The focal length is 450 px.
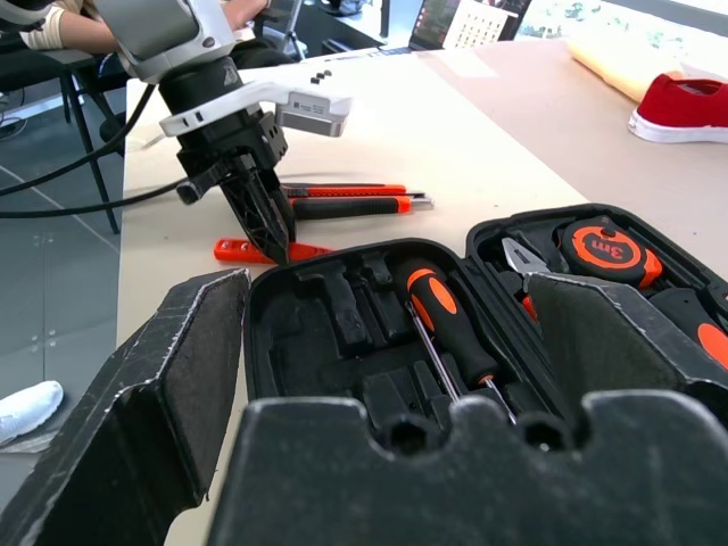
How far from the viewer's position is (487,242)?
316mm

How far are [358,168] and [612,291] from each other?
36.5 centimetres

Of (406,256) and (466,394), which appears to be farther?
(406,256)

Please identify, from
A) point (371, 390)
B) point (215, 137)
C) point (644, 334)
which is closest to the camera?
point (644, 334)

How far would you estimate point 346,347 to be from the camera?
25.6 cm

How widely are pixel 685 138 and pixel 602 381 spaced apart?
51.7cm

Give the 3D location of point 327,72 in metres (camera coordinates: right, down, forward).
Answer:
(-0.043, -0.245, 0.561)

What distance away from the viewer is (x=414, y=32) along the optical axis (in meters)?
1.138

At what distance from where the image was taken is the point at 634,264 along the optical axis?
0.291 metres

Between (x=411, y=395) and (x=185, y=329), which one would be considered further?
(x=411, y=395)

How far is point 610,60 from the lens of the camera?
56.5 cm

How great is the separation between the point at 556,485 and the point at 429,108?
0.527 meters

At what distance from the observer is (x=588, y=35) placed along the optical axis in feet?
2.010

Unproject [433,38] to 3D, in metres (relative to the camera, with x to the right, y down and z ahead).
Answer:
(0.174, -0.555, 1.083)

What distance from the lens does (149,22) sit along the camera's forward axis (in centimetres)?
22.5

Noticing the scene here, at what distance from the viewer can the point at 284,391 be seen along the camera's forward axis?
0.791 ft

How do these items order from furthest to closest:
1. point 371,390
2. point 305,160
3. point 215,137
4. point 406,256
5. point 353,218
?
1. point 305,160
2. point 353,218
3. point 406,256
4. point 215,137
5. point 371,390

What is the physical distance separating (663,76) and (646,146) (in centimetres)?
7.4

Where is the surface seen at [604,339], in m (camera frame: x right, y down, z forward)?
(0.039, 0.011, 0.073)

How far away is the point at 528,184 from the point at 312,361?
0.861 feet

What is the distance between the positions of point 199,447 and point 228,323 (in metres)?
0.025

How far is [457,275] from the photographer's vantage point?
287mm

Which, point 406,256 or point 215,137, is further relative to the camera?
point 406,256
